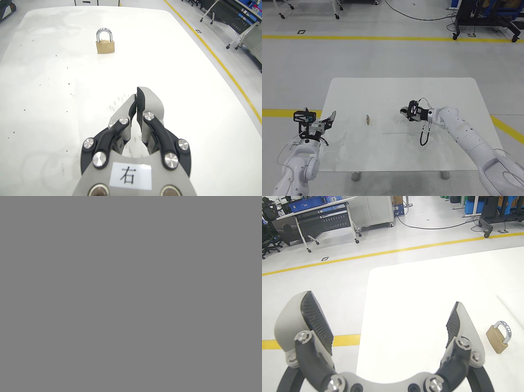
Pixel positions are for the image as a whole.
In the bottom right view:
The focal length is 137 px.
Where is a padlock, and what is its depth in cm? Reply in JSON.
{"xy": [498, 338], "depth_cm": 24.4}
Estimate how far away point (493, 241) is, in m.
1.987
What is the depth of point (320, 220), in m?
2.834
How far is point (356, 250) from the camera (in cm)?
257.1
